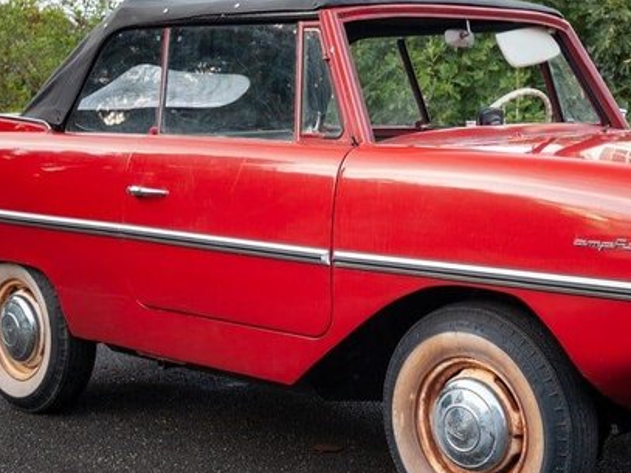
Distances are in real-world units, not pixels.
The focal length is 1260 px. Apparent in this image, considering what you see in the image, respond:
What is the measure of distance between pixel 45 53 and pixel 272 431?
41.5ft

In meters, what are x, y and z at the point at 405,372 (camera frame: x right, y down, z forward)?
(0.26, 0.39, 3.62)

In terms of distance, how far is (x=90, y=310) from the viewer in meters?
4.68

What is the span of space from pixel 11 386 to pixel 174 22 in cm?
161

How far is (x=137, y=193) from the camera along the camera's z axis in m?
4.38

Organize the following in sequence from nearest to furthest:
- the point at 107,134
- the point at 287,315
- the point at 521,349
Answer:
the point at 521,349, the point at 287,315, the point at 107,134

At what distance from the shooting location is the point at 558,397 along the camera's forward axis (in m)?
3.25

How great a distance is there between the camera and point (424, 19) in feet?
14.3

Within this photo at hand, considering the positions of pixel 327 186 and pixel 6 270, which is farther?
pixel 6 270

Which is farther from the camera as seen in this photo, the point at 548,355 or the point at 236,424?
the point at 236,424

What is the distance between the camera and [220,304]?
4132mm

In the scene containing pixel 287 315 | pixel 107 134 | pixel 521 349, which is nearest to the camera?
pixel 521 349

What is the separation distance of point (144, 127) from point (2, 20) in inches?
493

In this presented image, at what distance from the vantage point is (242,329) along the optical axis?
4.09 metres

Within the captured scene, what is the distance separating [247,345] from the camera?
408cm

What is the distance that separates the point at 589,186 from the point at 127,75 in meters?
2.18

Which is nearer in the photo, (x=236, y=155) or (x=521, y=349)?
(x=521, y=349)

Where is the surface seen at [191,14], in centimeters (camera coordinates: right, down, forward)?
(-43, -78, 449)

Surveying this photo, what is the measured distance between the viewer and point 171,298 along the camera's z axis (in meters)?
4.32

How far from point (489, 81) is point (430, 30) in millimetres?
539

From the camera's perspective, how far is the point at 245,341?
13.4 ft

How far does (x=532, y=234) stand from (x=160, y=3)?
2.01 m

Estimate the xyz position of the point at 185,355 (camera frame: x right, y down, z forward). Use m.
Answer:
(-0.44, 0.40, 4.33)
